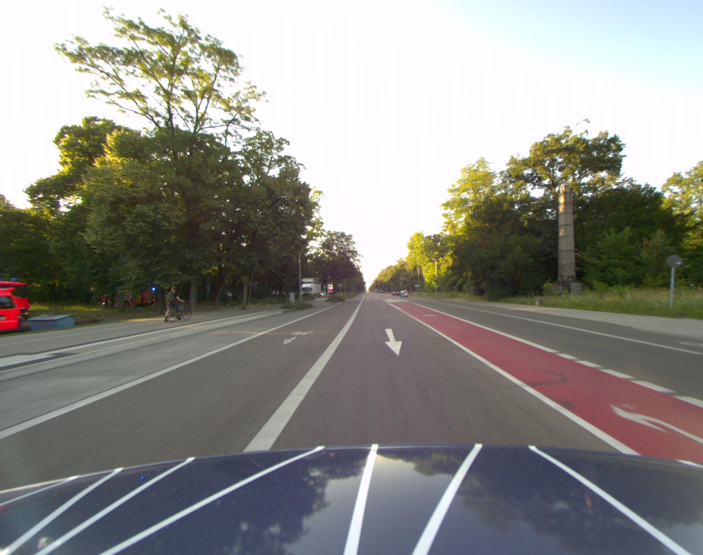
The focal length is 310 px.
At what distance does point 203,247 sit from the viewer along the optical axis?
2433 centimetres

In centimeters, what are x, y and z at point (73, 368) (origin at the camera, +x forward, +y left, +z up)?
(819, 692, -230)

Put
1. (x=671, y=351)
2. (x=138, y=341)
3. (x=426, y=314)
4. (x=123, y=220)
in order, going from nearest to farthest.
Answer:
(x=671, y=351) < (x=138, y=341) < (x=426, y=314) < (x=123, y=220)

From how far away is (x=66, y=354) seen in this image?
9.13 m

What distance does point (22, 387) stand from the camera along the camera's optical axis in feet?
22.0

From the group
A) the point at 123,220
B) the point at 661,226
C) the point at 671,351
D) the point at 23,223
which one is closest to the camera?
the point at 671,351

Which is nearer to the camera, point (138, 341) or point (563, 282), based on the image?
point (138, 341)

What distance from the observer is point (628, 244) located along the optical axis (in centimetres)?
2553

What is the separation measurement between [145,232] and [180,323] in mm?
8709

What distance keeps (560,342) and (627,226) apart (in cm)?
2711

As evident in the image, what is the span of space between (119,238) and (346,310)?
15714mm

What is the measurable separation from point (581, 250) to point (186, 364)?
114 feet

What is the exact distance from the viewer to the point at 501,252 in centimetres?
2978

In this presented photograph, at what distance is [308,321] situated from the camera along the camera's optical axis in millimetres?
17282

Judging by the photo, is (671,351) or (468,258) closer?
(671,351)

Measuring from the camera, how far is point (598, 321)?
13637 mm

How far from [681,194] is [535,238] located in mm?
46317

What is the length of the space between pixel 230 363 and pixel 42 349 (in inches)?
256

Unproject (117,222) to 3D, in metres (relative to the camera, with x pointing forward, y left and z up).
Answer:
(20.88, 14.65, 3.44)

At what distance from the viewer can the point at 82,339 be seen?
11.7 m

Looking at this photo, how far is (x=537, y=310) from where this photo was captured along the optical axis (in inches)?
812

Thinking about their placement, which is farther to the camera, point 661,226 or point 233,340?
point 661,226

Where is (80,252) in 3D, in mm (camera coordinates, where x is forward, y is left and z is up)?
(30458, 24669, 2177)
